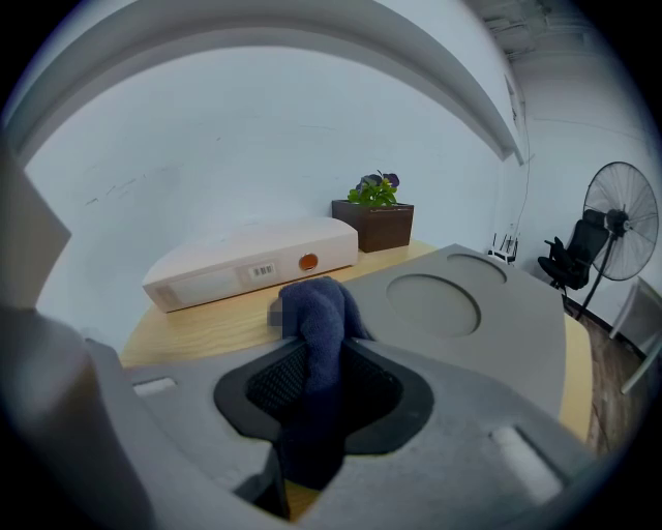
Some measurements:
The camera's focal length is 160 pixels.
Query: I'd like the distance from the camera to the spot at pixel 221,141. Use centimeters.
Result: 28.4 centimeters
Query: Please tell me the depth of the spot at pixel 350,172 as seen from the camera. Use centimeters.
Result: 43.9 centimeters
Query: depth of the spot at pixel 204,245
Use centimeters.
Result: 22.6 centimeters
